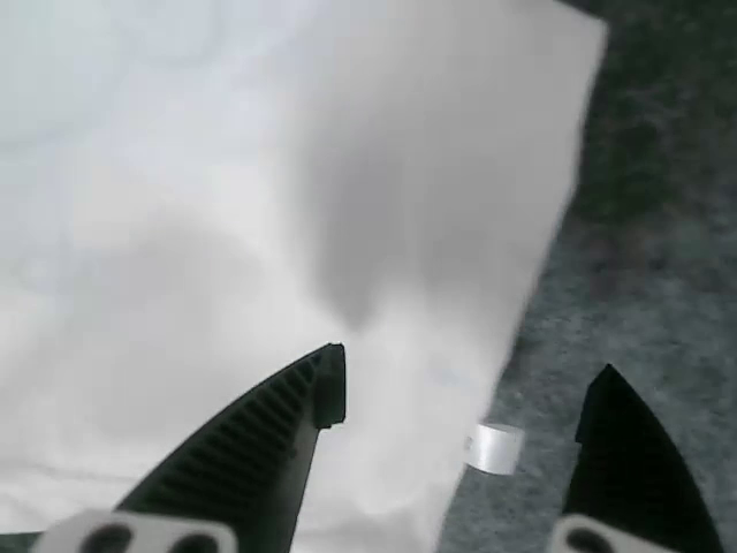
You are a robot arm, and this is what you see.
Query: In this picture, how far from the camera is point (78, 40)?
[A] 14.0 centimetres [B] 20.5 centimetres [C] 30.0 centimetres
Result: A
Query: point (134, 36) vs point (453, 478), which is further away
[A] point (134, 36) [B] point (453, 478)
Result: B
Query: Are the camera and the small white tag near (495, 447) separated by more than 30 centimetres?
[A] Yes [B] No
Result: B
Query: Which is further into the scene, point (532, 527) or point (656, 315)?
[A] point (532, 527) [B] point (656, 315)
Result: A
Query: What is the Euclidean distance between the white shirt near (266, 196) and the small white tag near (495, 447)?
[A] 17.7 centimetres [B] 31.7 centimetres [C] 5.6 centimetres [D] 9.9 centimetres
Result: D
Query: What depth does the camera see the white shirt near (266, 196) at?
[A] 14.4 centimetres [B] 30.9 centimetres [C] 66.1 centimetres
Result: A
